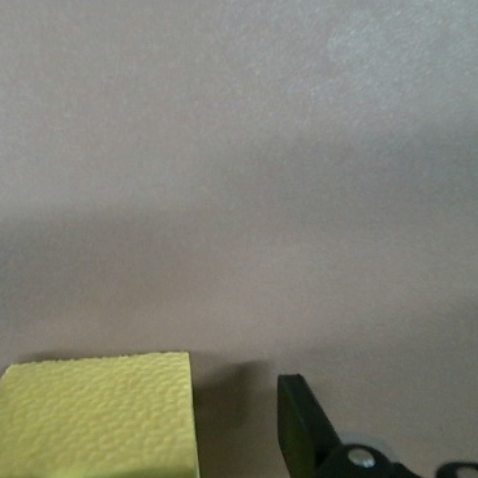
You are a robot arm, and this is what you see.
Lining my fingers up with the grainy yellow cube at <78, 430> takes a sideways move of 0.4in to the left.
